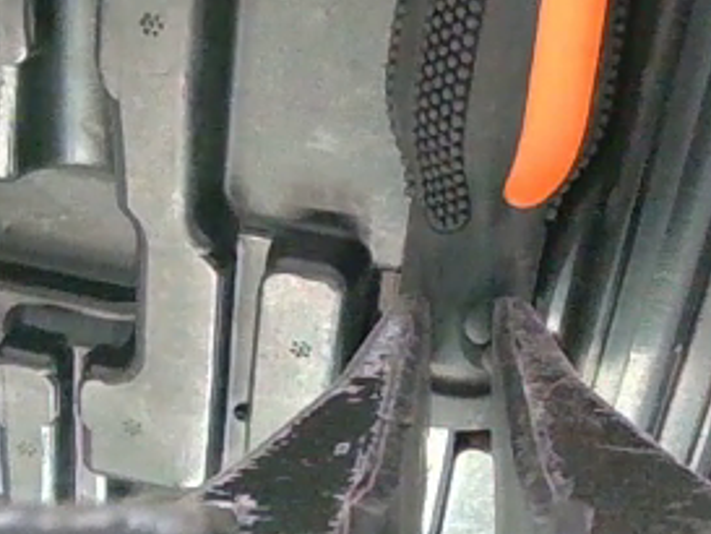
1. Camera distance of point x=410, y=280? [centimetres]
15.1 cm
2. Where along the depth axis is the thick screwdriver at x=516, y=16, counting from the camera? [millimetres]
128 mm
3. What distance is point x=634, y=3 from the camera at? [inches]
5.5 in
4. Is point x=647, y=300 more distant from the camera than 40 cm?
no
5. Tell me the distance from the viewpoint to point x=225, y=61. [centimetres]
16.3 cm
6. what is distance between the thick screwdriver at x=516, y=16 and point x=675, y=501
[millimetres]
72 mm
